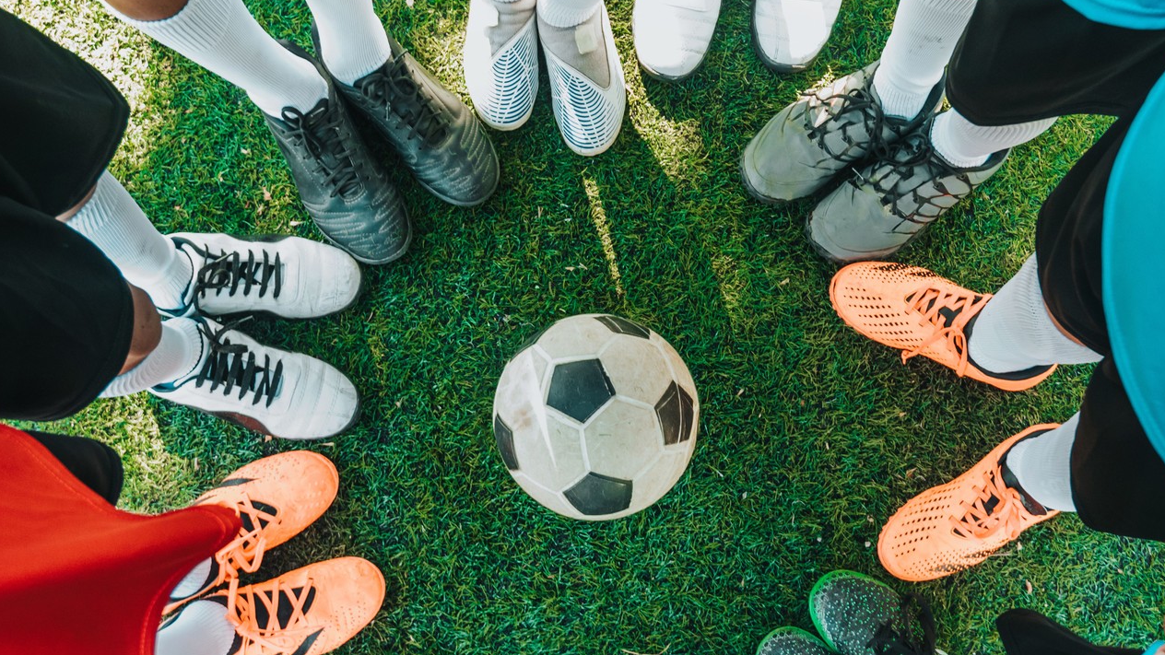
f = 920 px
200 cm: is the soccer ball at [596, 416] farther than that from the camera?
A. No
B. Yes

A. No

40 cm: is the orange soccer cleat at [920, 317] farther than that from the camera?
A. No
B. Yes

B. Yes

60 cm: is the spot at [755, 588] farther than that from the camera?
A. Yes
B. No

A. Yes

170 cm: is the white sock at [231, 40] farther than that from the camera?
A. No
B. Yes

A. No

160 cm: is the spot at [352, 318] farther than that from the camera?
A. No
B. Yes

A. No

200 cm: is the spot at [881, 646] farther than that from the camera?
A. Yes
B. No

B. No

